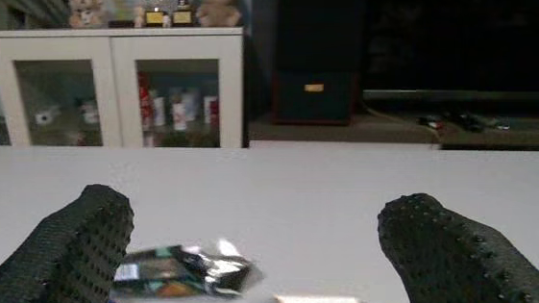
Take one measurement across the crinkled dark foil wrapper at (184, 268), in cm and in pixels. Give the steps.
True span ≈ 3.8 cm
Opposite edges: (184, 246), (184, 296)
Apparent span = 296 - 246 = 50 px
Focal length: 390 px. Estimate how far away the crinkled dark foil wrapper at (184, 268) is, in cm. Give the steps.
Distance from the camera = focal length * true span / apparent span = 390 * 3.8 / 50 = 29.6 cm
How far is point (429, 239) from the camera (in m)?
0.081
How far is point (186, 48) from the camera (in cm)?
99.4
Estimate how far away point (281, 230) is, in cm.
37.5
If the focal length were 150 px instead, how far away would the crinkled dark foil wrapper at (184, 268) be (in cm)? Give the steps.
Distance from the camera = focal length * true span / apparent span = 150 * 3.8 / 50 = 11.4 cm
